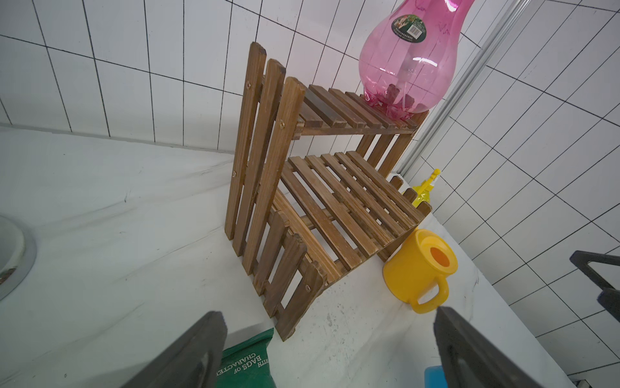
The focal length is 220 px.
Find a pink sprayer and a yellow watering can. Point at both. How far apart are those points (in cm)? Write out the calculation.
Pink sprayer: pixel (408, 57), depth: about 28.6 cm
Yellow watering can: pixel (420, 265), depth: about 38.7 cm
Gap across the image: about 29.4 cm
Depth gap = 38.7 - 28.6 = 10.1 cm
Total distance = sqrt(gap across the image^2 + depth gap^2) = sqrt(29.4^2 + 10.1^2) = 31.1 cm
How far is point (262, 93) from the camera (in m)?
0.221
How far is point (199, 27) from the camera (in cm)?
39.0
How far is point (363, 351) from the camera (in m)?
0.350
